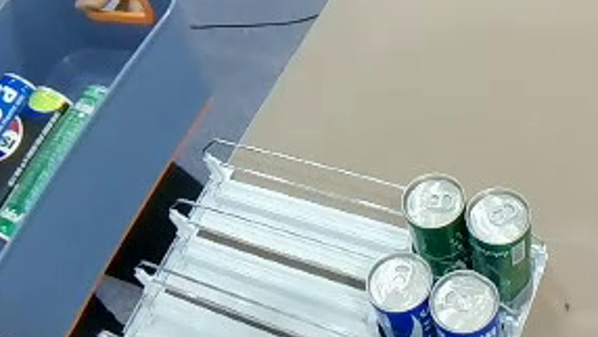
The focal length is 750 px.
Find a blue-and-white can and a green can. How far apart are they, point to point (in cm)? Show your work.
Blue-and-white can: at (400, 277), depth ≈ 57.2 cm
Green can: at (498, 214), depth ≈ 58.3 cm
Gap across the image ≈ 9.1 cm
Depth gap = 58.3 − 57.2 = 1.1 cm
Distance = √(gap across the image² + depth gap²) = √(9.1² + 1.1²) = 9.2 cm
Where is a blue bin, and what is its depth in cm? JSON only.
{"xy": [24, 289], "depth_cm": 51.4}
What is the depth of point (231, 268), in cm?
75.8
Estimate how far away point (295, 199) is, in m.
0.787
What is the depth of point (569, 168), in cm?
75.9
